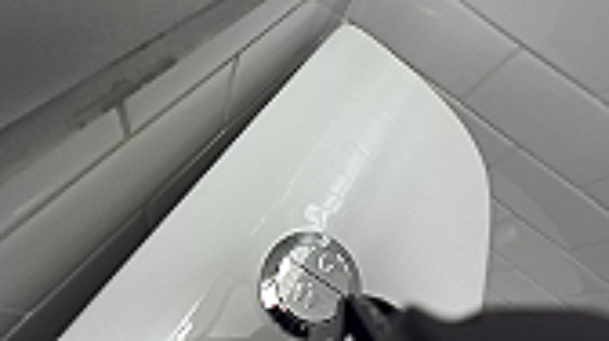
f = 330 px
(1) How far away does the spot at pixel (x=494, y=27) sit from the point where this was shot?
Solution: Estimated at 27.9 cm.
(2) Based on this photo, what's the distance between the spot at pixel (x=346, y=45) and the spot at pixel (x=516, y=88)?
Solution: Approximately 16.5 cm.
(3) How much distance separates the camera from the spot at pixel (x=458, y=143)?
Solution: About 27.9 cm.
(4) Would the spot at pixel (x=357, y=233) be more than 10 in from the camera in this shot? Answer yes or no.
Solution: no
